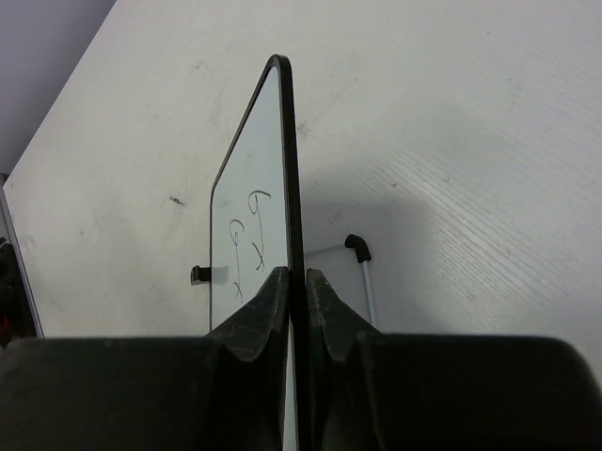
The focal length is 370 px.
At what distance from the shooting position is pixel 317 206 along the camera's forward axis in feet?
1.042

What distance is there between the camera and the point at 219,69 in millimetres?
424

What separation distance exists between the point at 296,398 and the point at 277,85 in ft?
0.426

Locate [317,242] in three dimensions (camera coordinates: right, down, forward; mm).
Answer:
(15, 16, 310)

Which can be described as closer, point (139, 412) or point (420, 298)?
point (139, 412)

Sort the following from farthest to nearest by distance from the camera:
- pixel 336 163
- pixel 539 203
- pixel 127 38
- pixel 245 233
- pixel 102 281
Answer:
1. pixel 127 38
2. pixel 102 281
3. pixel 336 163
4. pixel 539 203
5. pixel 245 233

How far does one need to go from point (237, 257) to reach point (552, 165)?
0.680ft

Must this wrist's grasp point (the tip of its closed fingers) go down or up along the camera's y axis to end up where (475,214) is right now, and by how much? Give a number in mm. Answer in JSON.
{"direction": "up", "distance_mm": 25}

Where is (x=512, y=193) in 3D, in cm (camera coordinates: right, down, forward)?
(14.0, -2.0, 24.1)

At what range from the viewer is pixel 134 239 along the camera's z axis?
443 millimetres

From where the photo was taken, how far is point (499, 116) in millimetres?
255

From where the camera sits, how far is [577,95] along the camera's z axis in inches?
9.17

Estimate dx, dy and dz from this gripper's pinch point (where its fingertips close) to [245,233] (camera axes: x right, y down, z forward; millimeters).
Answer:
(-27, -13, 62)

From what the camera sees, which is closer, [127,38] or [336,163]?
[336,163]

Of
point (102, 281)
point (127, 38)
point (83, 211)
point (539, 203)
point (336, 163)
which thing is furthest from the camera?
point (127, 38)

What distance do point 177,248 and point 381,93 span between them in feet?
0.849

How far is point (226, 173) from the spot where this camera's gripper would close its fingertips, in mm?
134

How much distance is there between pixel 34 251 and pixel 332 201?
1.692 ft

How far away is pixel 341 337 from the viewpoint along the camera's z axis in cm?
7.7

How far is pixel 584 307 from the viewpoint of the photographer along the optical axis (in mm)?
209

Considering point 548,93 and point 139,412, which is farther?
point 548,93

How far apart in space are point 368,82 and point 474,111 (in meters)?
0.094

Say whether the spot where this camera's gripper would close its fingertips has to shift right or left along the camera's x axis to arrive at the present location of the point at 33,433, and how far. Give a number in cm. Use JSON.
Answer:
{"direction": "left", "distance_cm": 1.8}

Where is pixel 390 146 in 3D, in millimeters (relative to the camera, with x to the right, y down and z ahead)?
(73, -62, 293)

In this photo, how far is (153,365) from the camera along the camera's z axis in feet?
0.106

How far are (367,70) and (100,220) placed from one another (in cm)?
39.0

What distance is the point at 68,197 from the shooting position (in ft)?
1.807
